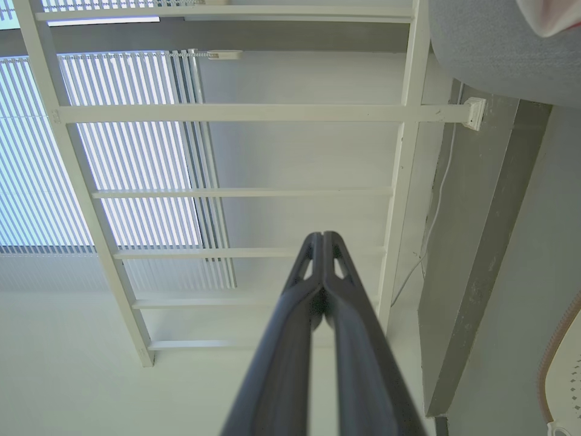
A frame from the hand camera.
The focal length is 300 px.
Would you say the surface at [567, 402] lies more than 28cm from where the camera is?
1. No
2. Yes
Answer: 2.
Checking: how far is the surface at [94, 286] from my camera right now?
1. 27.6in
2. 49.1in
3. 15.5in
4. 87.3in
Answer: 2.
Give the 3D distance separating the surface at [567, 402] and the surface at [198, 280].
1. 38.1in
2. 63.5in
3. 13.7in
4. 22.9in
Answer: 1.
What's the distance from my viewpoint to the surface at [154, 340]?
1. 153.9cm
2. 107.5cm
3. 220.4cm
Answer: 2.
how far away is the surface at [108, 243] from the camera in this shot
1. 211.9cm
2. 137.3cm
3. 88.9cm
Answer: 3.
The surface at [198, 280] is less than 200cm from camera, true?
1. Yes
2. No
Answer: 1.
